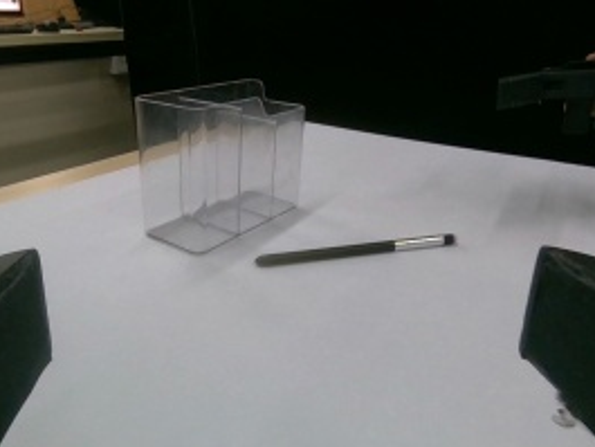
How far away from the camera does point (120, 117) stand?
1791 mm

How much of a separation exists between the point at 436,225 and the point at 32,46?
1.36 metres

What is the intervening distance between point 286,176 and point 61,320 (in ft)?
0.68

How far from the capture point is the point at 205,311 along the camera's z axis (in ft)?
0.89

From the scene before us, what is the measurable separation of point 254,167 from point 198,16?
3.602 feet

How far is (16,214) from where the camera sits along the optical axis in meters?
0.37

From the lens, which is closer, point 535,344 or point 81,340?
point 535,344

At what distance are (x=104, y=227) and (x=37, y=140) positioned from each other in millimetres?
1388

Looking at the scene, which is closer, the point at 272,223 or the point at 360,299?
the point at 360,299

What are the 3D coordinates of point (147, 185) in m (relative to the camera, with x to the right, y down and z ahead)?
(-0.106, -0.027, 0.332)

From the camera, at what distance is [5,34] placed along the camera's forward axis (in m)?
1.28

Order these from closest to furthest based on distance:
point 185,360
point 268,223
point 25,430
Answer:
point 25,430 → point 185,360 → point 268,223

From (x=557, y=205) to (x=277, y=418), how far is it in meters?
0.36

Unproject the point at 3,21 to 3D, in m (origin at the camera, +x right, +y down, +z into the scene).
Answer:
(-1.035, -0.715, 1.607)

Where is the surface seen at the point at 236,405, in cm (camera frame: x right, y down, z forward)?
(-2.6, 7.8, 20.7)

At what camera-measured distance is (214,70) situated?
1.30 m

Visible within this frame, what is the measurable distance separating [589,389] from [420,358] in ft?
0.59

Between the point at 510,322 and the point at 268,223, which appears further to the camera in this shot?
the point at 268,223

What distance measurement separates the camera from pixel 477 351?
25.9cm

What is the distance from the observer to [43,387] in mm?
203

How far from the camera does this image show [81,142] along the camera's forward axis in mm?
1668

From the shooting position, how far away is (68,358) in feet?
0.73

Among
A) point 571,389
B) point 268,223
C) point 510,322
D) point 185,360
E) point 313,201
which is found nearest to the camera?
point 571,389
